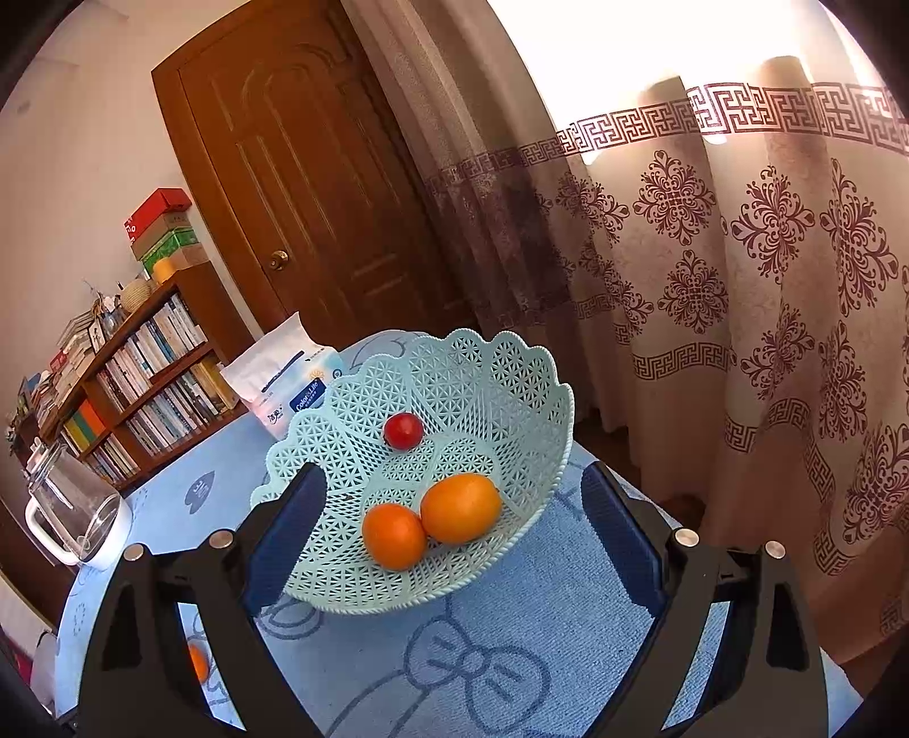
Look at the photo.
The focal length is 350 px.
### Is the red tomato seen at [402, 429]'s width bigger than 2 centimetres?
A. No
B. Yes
B

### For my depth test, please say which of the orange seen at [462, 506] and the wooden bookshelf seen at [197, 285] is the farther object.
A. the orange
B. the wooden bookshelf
B

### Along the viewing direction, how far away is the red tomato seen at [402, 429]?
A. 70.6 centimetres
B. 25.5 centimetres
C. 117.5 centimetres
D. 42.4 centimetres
B

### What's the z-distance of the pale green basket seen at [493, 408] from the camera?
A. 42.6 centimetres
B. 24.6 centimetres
B

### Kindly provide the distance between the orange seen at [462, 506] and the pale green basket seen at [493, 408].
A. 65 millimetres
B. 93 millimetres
B

